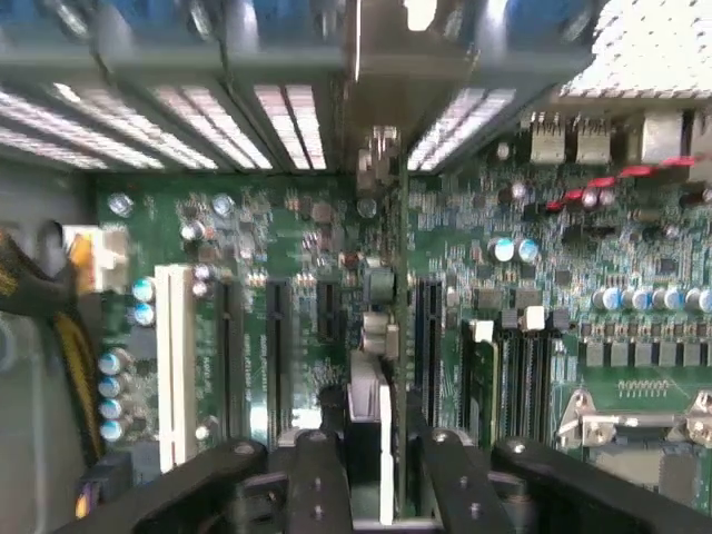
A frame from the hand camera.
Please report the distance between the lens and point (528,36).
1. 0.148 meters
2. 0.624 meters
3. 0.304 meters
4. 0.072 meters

4. 0.072 meters

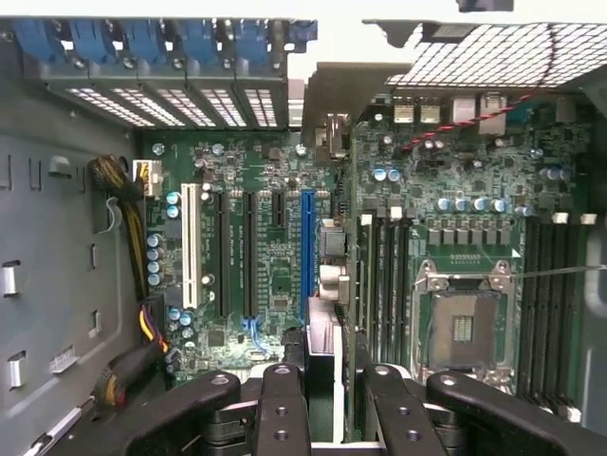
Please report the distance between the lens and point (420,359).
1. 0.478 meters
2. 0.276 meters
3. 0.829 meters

2. 0.276 meters

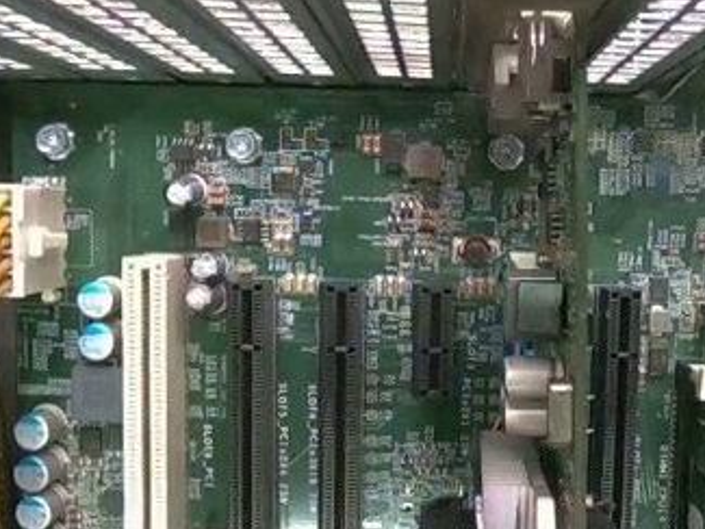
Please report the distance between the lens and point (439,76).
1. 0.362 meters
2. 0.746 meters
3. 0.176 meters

3. 0.176 meters

